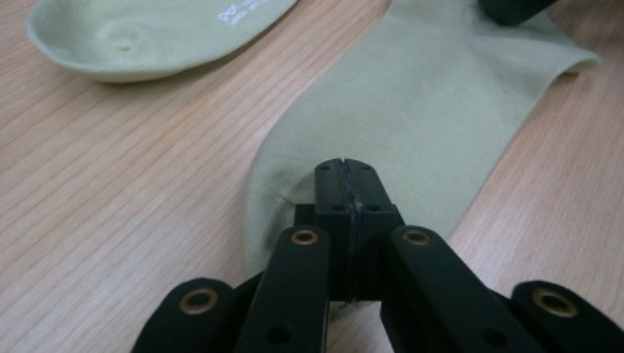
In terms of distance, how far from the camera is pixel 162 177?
11.4cm

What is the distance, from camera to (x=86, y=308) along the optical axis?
3.74 inches

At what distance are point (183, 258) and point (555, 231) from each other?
131 millimetres

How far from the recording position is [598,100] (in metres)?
0.145

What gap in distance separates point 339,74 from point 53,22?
0.117m

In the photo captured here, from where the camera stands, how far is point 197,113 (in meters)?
0.127

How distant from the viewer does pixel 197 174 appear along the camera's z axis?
11.6 centimetres

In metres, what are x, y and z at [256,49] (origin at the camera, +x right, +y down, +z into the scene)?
(-0.024, -0.058, 0.144)

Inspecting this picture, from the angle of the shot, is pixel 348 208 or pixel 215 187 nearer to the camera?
pixel 348 208

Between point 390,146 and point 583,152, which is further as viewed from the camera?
point 583,152

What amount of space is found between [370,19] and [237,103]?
8.0 cm

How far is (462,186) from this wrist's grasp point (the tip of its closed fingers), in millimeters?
47

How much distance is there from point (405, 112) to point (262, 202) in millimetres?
61

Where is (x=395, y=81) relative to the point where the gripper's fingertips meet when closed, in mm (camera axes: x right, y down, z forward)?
(22, -43, 10)

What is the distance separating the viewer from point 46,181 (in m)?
0.111

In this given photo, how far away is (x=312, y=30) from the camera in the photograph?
0.497ft

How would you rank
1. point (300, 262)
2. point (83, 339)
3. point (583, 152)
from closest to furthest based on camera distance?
1. point (300, 262)
2. point (83, 339)
3. point (583, 152)

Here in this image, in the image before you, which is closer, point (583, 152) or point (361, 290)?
point (361, 290)

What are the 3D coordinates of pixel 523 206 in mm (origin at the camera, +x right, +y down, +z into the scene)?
(80, 12, 119)

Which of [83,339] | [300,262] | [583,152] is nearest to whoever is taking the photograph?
[300,262]

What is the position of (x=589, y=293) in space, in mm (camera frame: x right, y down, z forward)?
(94, 39, 106)

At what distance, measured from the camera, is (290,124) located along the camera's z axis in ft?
0.350

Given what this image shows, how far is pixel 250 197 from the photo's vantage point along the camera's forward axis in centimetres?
9.7

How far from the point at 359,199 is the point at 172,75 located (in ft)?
0.335

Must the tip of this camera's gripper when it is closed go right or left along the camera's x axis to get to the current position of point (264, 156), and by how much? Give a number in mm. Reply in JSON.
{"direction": "left", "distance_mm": 26}

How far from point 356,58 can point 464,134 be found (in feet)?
0.179

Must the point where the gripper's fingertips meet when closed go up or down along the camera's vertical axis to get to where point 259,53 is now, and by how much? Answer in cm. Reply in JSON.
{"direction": "up", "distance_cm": 6.2}
